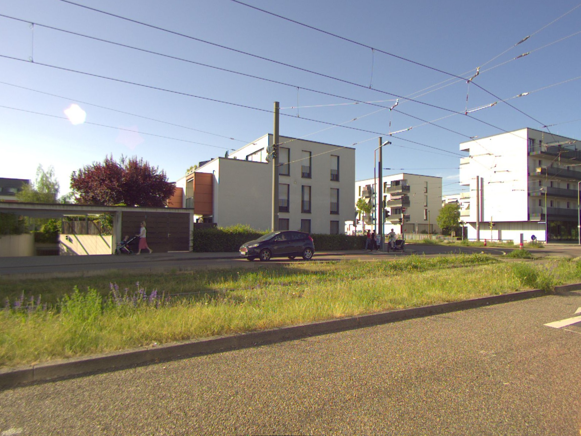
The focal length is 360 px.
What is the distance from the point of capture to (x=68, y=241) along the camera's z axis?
1096 inches

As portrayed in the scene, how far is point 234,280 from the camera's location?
9.71m

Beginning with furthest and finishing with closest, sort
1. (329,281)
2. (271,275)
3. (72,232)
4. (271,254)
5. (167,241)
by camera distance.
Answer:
(72,232) > (167,241) > (271,254) > (271,275) > (329,281)

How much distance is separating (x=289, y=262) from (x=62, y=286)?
8.59 m

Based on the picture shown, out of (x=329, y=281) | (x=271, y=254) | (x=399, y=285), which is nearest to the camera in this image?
(x=399, y=285)

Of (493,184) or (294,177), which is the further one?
(493,184)

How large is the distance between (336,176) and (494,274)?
24.2 meters

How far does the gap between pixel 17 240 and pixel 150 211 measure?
50.2 ft

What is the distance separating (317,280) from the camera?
10.1 meters

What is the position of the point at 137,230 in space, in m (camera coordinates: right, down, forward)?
(-8.80, 0.70, 20.35)

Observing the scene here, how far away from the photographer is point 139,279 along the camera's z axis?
9.31 metres

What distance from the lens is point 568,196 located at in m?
60.1

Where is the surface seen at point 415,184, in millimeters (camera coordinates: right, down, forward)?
(26897, -6931, 77773)

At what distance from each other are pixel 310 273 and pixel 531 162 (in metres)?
57.7

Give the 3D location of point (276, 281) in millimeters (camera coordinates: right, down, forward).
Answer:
(-392, 1683, 9933)

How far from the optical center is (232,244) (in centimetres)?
2306

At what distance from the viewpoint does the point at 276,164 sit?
2465 centimetres

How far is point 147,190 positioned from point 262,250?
14030 millimetres

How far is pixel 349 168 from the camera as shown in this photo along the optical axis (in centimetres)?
3410

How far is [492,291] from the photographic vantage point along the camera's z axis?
293 inches

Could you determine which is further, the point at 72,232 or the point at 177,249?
the point at 72,232

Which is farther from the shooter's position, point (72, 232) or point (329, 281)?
point (72, 232)

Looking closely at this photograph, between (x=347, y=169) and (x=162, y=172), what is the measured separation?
16.5 metres
